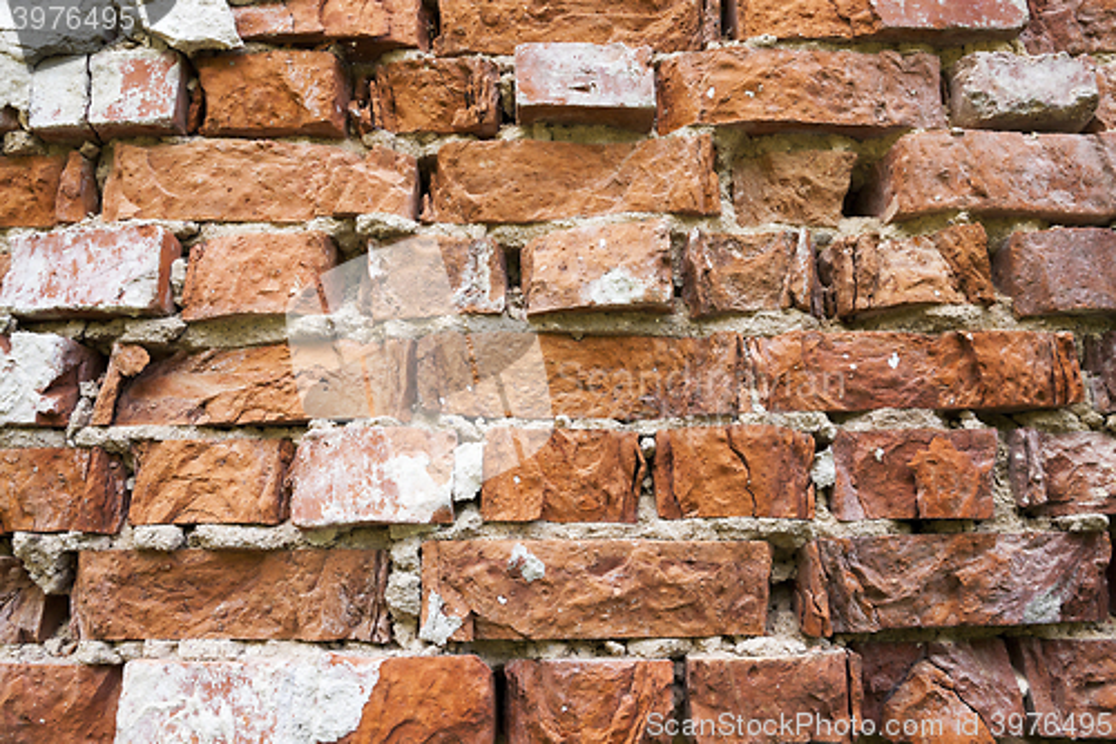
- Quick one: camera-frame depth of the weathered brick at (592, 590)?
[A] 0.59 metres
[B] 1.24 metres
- [A] 0.59 metres
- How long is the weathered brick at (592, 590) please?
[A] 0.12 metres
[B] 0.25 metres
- [B] 0.25 metres
